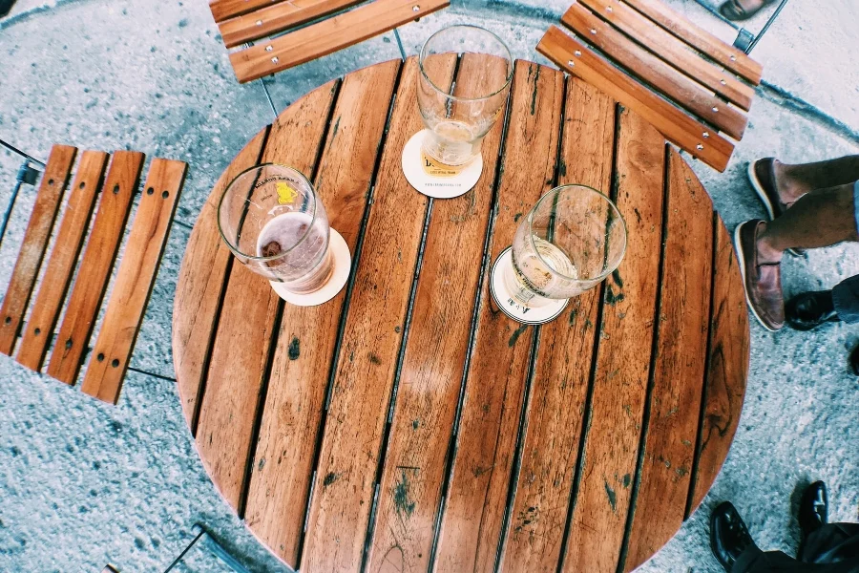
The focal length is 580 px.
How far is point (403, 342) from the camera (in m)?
0.681
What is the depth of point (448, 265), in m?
0.702
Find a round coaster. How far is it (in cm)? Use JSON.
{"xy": [437, 172], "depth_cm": 73.2}
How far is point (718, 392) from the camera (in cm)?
69.5
